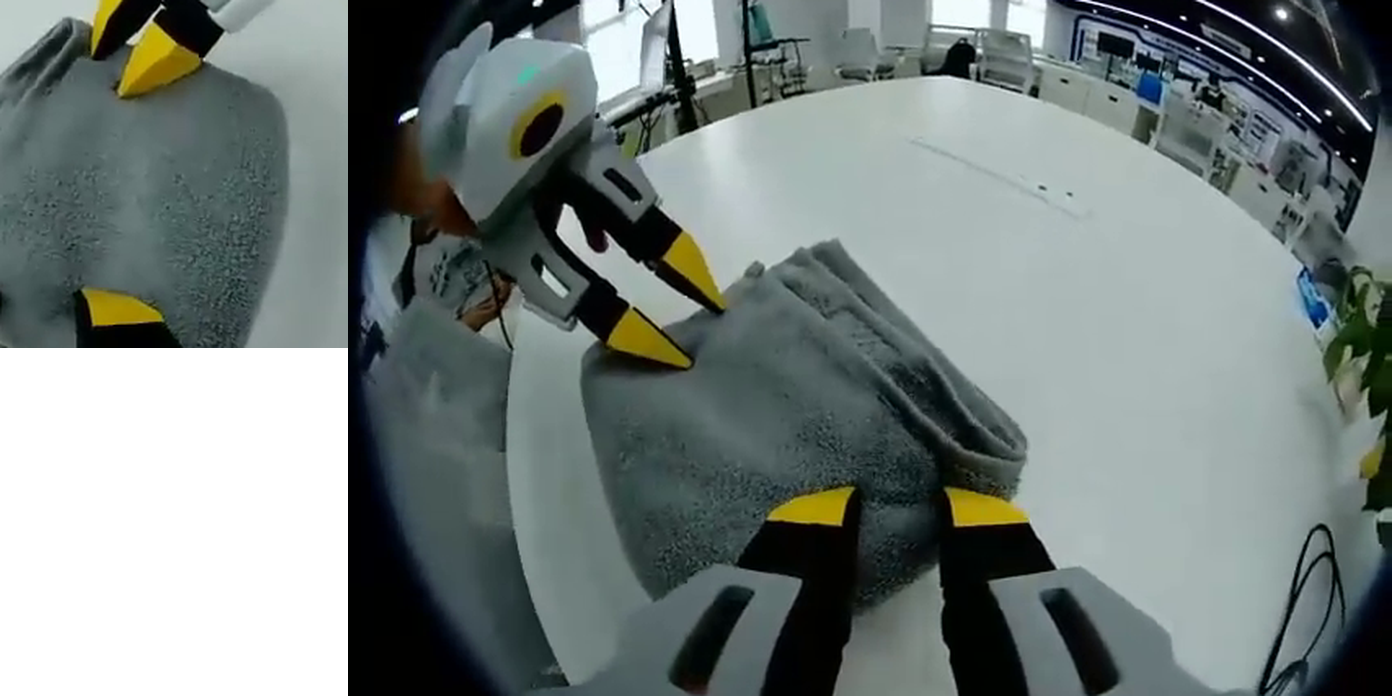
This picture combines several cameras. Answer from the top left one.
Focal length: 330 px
Operator: How far away does the surface at <173, 297> sit from the point where this was shot? Use centimetres. Round it. Say it as you would aloud.
Robot: thirteen centimetres
Operator: how far between the towel located at <109, 193> and the surface at <185, 164>
Use centimetres. Round it. Say it as you would aloud.
Robot: four centimetres
Operator: Would you say the towel located at <109, 193> sits under 7 centimetres away from the camera?
Robot: no
Operator: Determine whether the surface at <310, 2> is positioned farther from the camera than the surface at <63, 260>.
Robot: yes
Operator: Find which of the surface at <185, 164> and the surface at <324, 90> lies farther from the camera.
Robot: the surface at <324, 90>
Operator: What depth would a depth sensor at the camera report for the surface at <145, 58>? Use centimetres. Round it. Say it as you would aloud.
Robot: seventeen centimetres
